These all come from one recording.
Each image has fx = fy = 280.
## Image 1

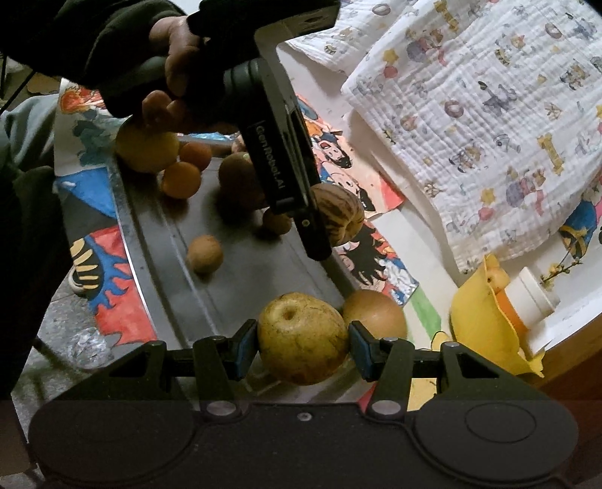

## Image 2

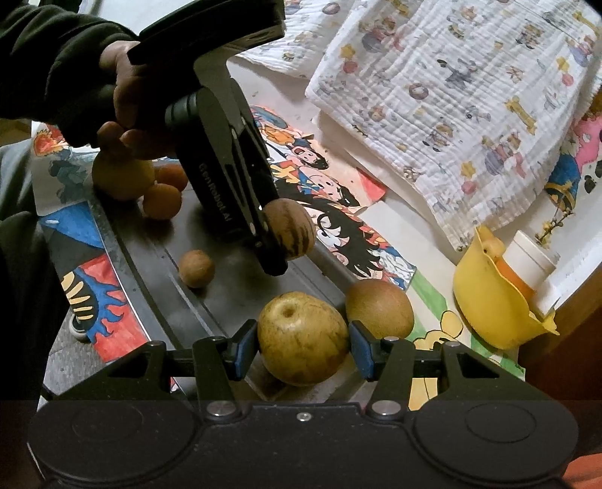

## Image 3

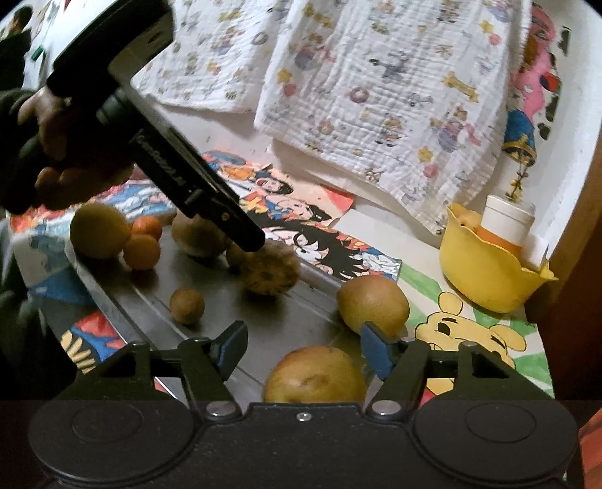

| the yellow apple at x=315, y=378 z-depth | 4.7 inches |
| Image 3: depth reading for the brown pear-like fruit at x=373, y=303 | 8.6 inches |
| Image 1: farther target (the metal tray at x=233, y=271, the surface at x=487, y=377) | the metal tray at x=233, y=271 |
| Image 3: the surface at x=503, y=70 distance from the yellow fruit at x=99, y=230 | 23.5 inches |
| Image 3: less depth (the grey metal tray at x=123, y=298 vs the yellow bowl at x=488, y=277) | the grey metal tray |
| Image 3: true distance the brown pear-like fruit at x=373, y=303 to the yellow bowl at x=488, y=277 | 8.2 inches |
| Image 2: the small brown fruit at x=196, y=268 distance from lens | 7.2 inches |
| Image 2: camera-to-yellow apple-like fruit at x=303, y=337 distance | 4.7 inches |
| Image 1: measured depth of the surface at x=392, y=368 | 3.0 inches |
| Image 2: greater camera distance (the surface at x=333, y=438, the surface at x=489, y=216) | the surface at x=489, y=216 |
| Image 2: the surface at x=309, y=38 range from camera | 17.9 inches |
